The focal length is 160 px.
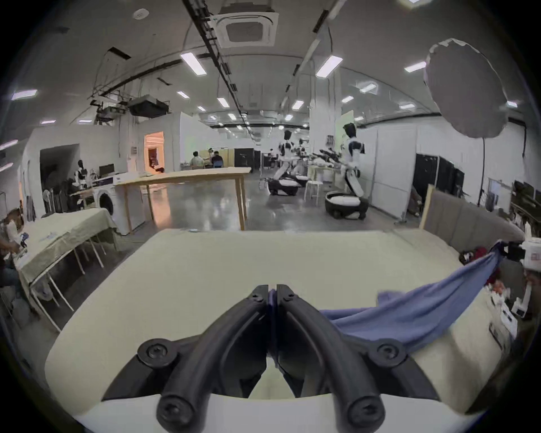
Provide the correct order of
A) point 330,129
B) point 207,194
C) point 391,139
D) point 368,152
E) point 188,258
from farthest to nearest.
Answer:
point 330,129 → point 207,194 → point 368,152 → point 391,139 → point 188,258

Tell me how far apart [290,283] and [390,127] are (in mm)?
3324

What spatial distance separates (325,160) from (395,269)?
2319 millimetres

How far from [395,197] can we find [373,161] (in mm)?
948

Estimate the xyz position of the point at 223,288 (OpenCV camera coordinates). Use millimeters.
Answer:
(-164, 248, 503)

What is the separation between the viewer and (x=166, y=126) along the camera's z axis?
5008mm

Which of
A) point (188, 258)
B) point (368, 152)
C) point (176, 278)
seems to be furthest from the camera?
point (368, 152)

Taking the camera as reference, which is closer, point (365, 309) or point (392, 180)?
point (365, 309)

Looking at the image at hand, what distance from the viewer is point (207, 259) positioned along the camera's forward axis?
658 millimetres

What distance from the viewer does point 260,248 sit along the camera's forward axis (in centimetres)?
76.7

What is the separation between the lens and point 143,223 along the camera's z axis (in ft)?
6.88

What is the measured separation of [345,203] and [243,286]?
2.18 m

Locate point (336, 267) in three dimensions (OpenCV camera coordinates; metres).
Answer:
(0.279, 0.211, 0.618)

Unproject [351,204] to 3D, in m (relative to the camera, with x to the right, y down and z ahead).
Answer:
(1.231, -0.195, 2.244)

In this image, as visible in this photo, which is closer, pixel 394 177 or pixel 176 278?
pixel 176 278

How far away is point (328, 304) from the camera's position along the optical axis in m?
0.43

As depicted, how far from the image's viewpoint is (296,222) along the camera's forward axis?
229.5 cm

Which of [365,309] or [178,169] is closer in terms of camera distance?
[365,309]

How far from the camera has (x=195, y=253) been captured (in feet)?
2.29

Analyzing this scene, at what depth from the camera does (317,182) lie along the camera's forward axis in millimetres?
2980

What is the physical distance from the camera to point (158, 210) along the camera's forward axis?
281.7 cm

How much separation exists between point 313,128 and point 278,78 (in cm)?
316.0

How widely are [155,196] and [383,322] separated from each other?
18.055ft
